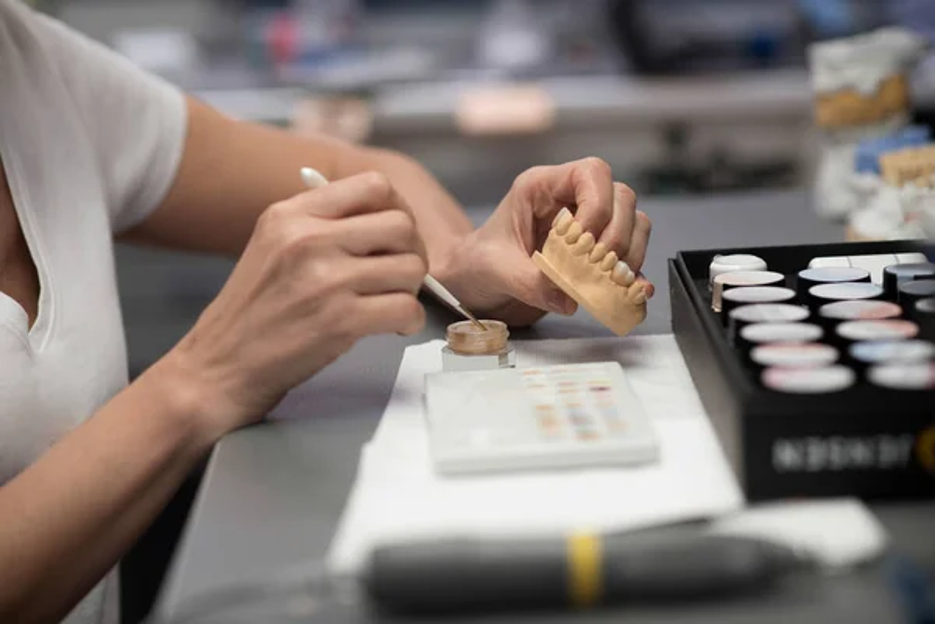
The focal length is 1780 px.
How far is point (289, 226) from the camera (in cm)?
67.8
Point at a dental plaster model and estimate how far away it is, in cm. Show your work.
Location: (857, 103)
Opposite edges: (822, 214), (882, 28)
Size in the image = sqrt((882 - 822)^2 + (214 - 28)^2) = 195 px
Physical size: about 10.7 cm
Distance from the camera = focal length * physical size / size in the image = 1780 * 10.7 / 195 = 97.7 cm
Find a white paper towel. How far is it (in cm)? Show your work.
Location: (536, 495)
Opposite edges: (349, 498), (714, 436)
Size in the image = sqrt((714 - 349)^2 + (498 - 436)^2) = 370 px
Physical size: about 12.6 cm
Distance from the camera = focal length * physical size / size in the image = 1780 * 12.6 / 370 = 60.6 cm
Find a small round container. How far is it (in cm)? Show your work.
Location: (809, 379)
Opposite edges: (761, 381), (856, 379)
Size in the image = sqrt((856 - 761)^2 + (381 - 379)^2) = 95 px
Physical size: about 3.2 cm
Distance from the camera = focal length * physical size / size in the image = 1780 * 3.2 / 95 = 60.0 cm
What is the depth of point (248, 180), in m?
0.944
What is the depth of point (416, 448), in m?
0.645
